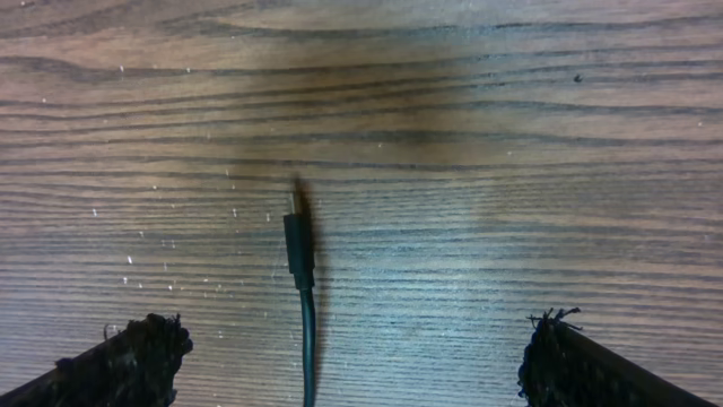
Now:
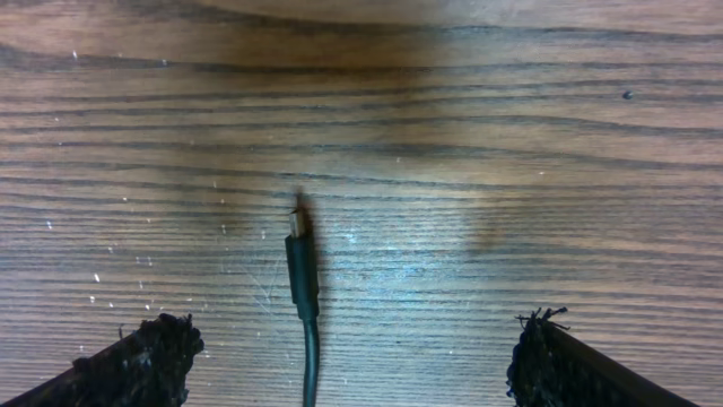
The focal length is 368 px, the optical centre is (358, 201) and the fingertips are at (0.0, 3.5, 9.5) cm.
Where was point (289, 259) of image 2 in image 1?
[287, 235]
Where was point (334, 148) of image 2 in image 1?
[325, 137]
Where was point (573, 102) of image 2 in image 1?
[530, 87]
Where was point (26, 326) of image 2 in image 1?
[71, 306]
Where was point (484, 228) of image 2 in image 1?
[462, 207]
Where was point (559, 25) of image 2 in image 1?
[509, 21]
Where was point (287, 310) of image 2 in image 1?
[290, 290]
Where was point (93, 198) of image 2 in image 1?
[129, 187]
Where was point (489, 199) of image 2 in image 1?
[464, 179]
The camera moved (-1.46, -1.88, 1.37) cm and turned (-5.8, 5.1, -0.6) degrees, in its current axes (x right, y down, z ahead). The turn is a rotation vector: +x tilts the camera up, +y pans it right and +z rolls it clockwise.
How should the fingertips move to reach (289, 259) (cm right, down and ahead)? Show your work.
In image 1: (287, 235)
Lens distortion: small
With the camera's turn undone = (287, 235) rotated by (5.8, -5.1, 0.6) degrees = (253, 197)
Disparity in y = 197 − 259 = -62 px
Pixels from centre = 197 − 201 = -4 px
Depth = (focal length × move down − pixels from centre × move ahead) / disparity = (368 × (-1.88) − (-4) × 1.37) / (-62) = (-691.84 − (-5.48)) / (-62) = -686.36 / (-62) = 11.1 cm
Right of the camera = (x − centre x) × depth / focal length = (289 − 358) × 11.1 / 368 = -2.1 cm
Down from the camera = (y − centre y) × depth / focal length = (259 − 201) × 11.1 / 368 = 1.7 cm
From the fingertips = (right, down, depth) − fingertips = (-2.1, 1.7, 11.1) − (0.0, 3.5, 9.5) = (-2.1, -1.8, 1.6) cm
Between the fingers? no
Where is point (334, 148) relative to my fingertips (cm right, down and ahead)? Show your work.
In image 1: (325, 137)
Lens distortion: small
With the camera's turn undone = (325, 137) rotated by (5.8, -5.1, 0.6) degrees = (291, 96)
Disparity in y = 96 − 148 = -52 px
Pixels from centre = 96 − 201 = -105 px
Depth = (focal length × move down − pixels from centre × move ahead) / disparity = (368 × (-1.88) − (-105) × 1.37) / (-52) = (-691.84 − (-143.85)) / (-52) = -547.99 / (-52) = 10.5 cm
Right of the camera = (x − centre x) × depth / focal length = (334 − 358) × 10.5 / 368 = -0.7 cm
Down from the camera = (y − centre y) × depth / focal length = (148 − 201) × 10.5 / 368 = -1.5 cm
From the fingertips = (right, down, depth) − fingertips = (-0.7, -1.5, 10.5) − (0.0, 3.5, 9.5) = (-0.7, -5.0, 1.0) cm
Between the fingers? no
